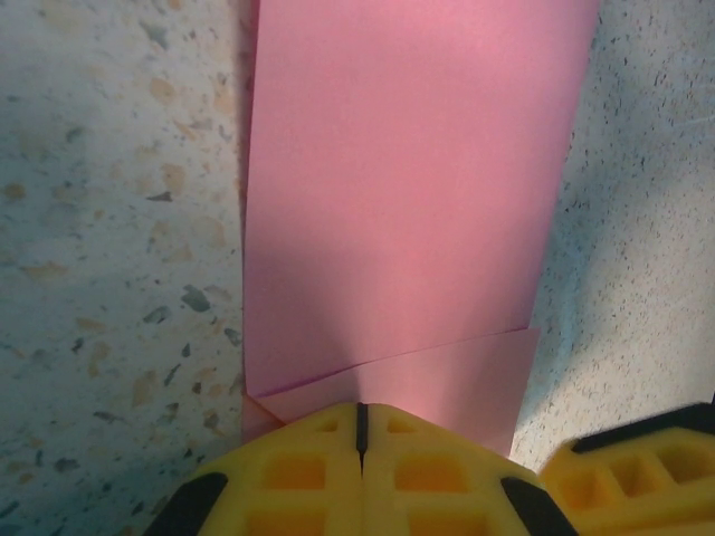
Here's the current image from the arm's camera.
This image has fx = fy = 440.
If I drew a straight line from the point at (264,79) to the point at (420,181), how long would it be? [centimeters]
4
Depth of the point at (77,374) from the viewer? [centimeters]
6
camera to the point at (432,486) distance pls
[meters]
0.07
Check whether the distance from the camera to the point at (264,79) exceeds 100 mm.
No.
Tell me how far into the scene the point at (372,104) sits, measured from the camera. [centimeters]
8
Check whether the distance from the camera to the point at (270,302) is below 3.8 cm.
No.
